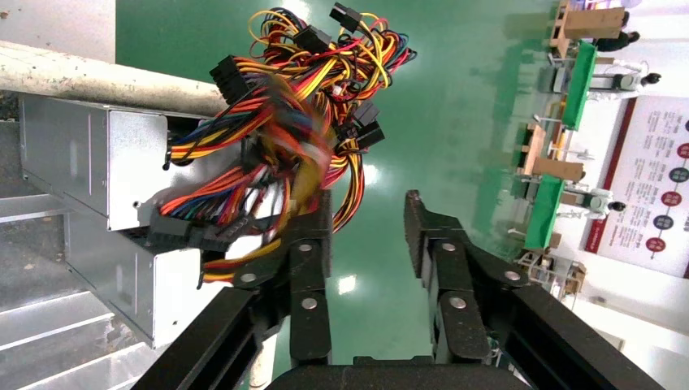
**Point to a power supply, then give the depth in cm. (Use not visible if it's out of view.)**
[138, 272], 20.4 centimetres

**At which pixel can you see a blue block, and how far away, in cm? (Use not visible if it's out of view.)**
not visible

**From the spot at pixel [187, 261], how far is the spot at pixel [62, 154] in cm? Number only.**
9.5

**What's the depth of the spot at pixel [218, 102] in this frame in cm? Number only.**
28.8

